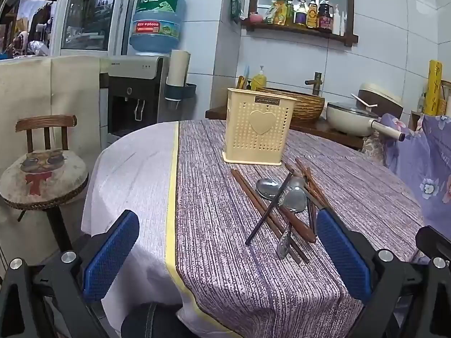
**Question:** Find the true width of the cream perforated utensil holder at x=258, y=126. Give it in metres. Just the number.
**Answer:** 0.134

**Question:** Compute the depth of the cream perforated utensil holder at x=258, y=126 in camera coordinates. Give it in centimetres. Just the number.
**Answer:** 45.4

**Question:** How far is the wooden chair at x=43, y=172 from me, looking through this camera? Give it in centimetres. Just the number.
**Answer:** 47.8

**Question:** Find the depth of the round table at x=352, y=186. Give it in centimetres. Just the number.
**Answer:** 41.8

